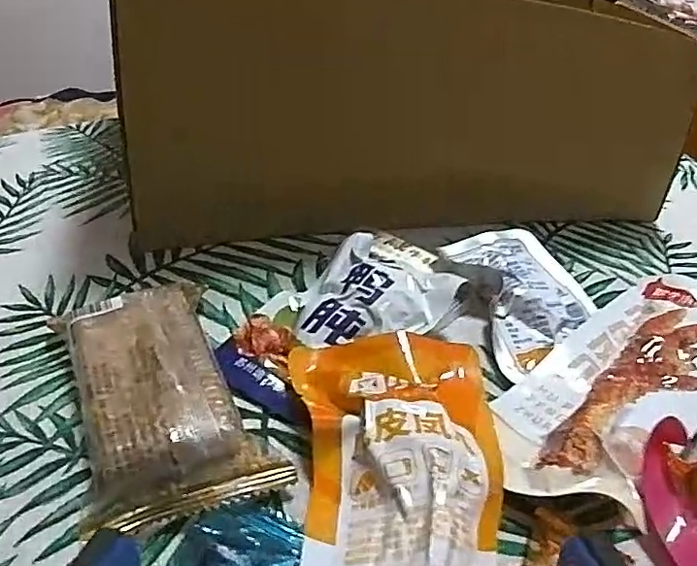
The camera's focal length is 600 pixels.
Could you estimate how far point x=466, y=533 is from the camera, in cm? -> 14.9 cm.
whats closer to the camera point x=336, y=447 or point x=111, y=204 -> It's point x=336, y=447.
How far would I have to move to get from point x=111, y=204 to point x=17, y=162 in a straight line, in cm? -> I'd say 10.4 cm.
